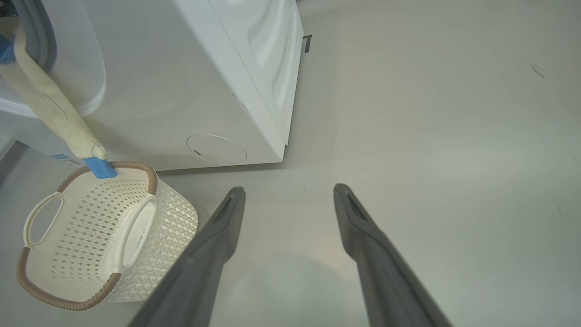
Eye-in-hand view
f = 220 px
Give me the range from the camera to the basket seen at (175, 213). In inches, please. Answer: 15.2
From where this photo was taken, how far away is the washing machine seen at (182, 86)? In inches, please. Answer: 11.0
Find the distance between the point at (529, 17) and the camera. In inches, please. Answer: 18.1
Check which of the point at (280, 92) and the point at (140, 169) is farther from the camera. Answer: point at (280, 92)
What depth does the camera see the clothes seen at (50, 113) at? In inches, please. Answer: 12.7
